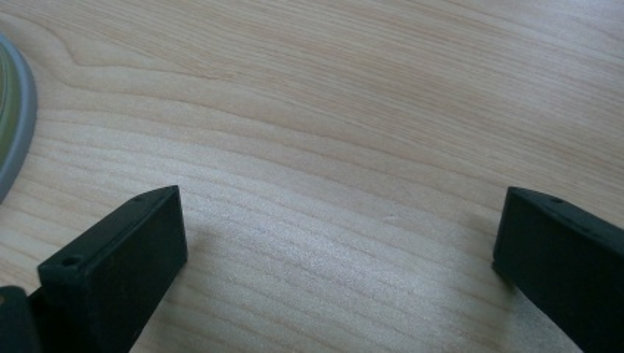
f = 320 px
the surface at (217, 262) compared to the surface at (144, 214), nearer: the surface at (144, 214)
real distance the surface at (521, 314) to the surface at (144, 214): 10 cm
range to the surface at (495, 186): 11 cm
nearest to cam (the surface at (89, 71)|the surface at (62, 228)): the surface at (62, 228)
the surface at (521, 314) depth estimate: 9 cm
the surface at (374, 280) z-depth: 9 cm
